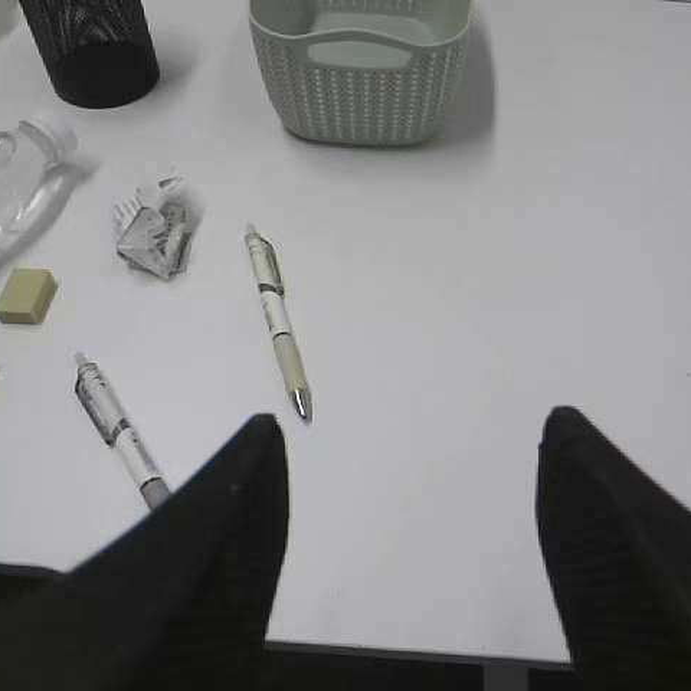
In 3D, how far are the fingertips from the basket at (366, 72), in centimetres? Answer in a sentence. The straight-line distance between the gripper tips and the basket at (366, 72) is 37.5 cm.
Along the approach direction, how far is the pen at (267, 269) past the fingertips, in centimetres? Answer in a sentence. Moving straight along its axis, the tool tip reaches the level of the pen at (267, 269) after 30.6 cm.
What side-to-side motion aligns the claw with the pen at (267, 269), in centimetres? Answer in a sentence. Compared with the fingertips, the pen at (267, 269) sits off to the side by 8.6 cm left.
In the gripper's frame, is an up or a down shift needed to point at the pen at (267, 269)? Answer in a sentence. For pointing at the pen at (267, 269), the required vertical shift in the tool frame is down.
